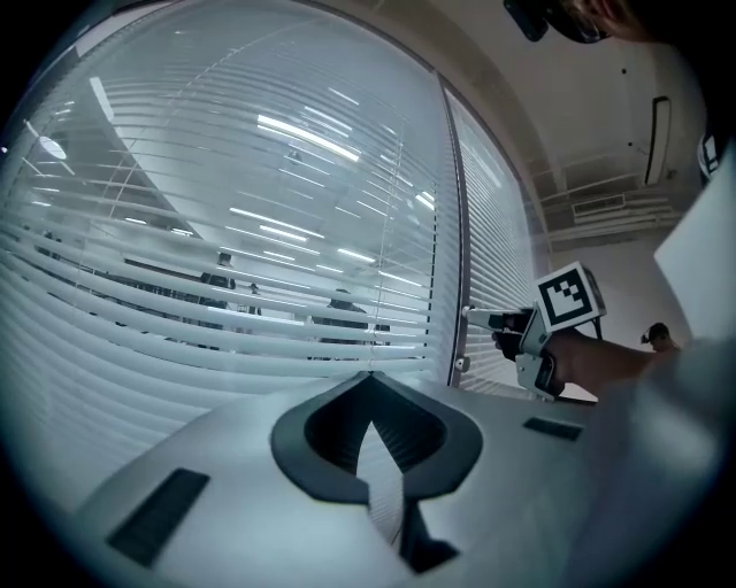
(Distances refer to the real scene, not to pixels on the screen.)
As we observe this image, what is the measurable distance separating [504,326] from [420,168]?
0.317 m

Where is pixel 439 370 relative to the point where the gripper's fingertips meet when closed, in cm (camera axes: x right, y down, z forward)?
(11.8, 8.7, 17.4)

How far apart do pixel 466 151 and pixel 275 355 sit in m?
0.702

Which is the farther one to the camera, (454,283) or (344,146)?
(454,283)

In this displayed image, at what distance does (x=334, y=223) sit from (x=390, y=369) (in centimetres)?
21.8

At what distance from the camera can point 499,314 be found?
22.4 cm

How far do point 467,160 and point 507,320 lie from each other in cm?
49.2

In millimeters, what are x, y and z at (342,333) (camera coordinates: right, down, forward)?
(-34, 51, 207)

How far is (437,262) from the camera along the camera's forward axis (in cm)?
29.9

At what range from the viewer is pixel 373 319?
22.9cm

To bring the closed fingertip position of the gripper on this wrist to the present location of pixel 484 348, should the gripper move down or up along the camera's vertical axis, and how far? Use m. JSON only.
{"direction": "down", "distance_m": 0.083}

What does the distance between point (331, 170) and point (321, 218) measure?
0.076 meters

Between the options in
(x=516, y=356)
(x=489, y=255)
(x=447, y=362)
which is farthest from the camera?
(x=489, y=255)

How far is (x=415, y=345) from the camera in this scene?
26.4 cm

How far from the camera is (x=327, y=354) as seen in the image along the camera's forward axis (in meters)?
0.199

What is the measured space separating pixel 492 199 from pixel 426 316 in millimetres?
515

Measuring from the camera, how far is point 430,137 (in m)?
0.323

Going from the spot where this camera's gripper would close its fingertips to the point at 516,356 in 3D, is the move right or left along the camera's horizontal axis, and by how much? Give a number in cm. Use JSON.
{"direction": "right", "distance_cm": 18.6}

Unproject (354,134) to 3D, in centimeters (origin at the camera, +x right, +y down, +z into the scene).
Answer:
(-2.4, -25.1, 21.9)

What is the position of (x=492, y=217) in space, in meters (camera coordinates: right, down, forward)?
(0.379, -0.232, 0.446)

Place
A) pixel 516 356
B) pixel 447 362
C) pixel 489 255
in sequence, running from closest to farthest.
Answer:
1. pixel 516 356
2. pixel 447 362
3. pixel 489 255

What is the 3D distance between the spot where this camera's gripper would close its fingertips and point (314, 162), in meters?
0.259

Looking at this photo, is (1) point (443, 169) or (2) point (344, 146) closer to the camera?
(2) point (344, 146)

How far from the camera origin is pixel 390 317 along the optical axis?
9.59 inches

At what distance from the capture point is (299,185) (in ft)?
0.626

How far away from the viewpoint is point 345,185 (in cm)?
21.9
